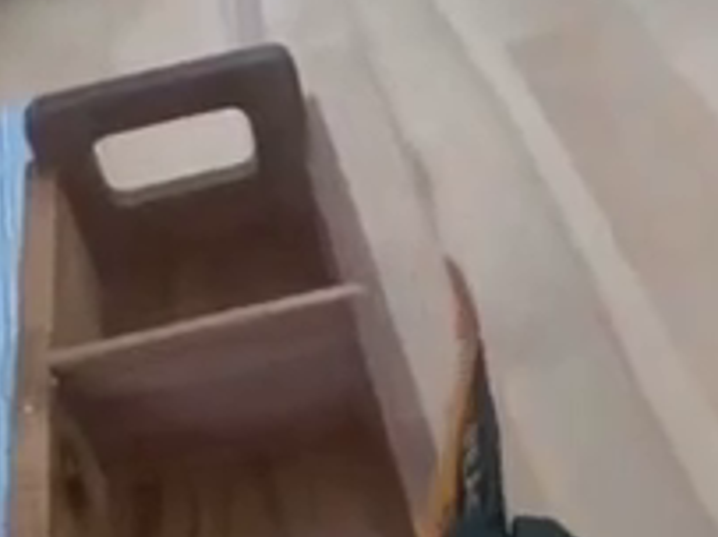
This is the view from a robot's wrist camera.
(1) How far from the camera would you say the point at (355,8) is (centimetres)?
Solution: Somewhere near 45.3cm.
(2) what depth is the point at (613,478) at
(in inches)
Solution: Close to 10.1in.
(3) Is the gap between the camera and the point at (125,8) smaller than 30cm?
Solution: No.
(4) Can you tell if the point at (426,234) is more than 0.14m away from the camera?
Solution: Yes.
